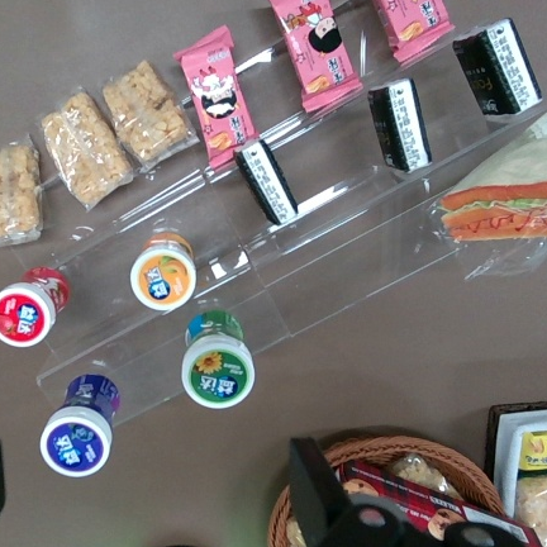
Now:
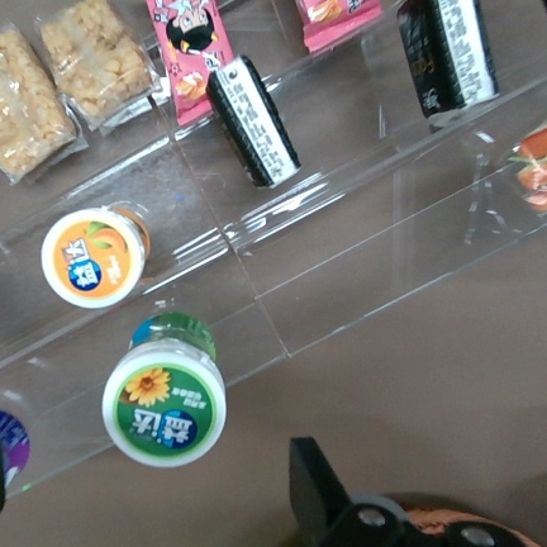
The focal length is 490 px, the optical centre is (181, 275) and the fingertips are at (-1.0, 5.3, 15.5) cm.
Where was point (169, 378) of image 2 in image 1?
[222, 358]
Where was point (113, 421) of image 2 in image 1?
[188, 383]
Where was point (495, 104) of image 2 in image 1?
[430, 169]
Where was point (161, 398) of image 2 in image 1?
[217, 369]
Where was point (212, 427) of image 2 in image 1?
[246, 384]
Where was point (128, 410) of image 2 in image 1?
[197, 376]
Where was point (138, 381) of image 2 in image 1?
[203, 360]
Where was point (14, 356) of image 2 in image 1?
[106, 340]
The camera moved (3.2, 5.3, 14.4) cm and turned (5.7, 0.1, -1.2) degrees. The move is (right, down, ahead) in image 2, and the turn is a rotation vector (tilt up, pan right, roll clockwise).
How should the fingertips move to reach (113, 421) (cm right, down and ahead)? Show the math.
In image 1: (188, 383)
Lens distortion: small
With the camera's turn undone = (188, 383) rotated by (-5.7, -0.1, 1.2) degrees = (184, 436)
Disparity in x = 184 − 113 = 71 px
Pixels from centre = 184 − 181 = 3 px
Depth = (focal length × move right − pixels from centre × move ahead) ÷ disparity = (490 × 3.2 − 3 × 14.4) ÷ 71 = (1568 − 43.2) ÷ 71 = 1524.8 ÷ 71 = 21.5 cm
Right of the camera = (x − centre x) × depth ÷ focal length = (113 − 181) × 21.5 ÷ 490 = -3.0 cm
Down from the camera = (y − centre y) × depth ÷ focal length = (421 − 275) × 21.5 ÷ 490 = 6.4 cm
From the fingertips = (right, down, depth) − fingertips = (-3.0, 6.4, 21.5) − (-1.0, 5.3, 15.5) = (-2.0, 1.1, 6.0) cm
Between the fingers? no
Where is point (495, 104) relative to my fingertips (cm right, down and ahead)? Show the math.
In image 1: (430, 169)
Lens distortion: small
With the camera's turn undone = (430, 169) rotated by (-5.7, -0.1, 1.2) degrees = (427, 224)
Disparity in y = 224 − 104 = 120 px
Pixels from centre = 224 − 275 = -51 px
Depth = (focal length × move down − pixels from centre × move ahead) ÷ disparity = (490 × 5.3 − (-51) × 14.4) ÷ 120 = (2597 − (-734.4)) ÷ 120 = 3331.4 ÷ 120 = 27.8 cm
Right of the camera ≈ 18.1 cm
Down from the camera ≈ -9.9 cm
From the fingertips = (right, down, depth) − fingertips = (18.1, -9.9, 27.8) − (-1.0, 5.3, 15.5) = (19.1, -15.2, 12.3) cm
Between the fingers? no
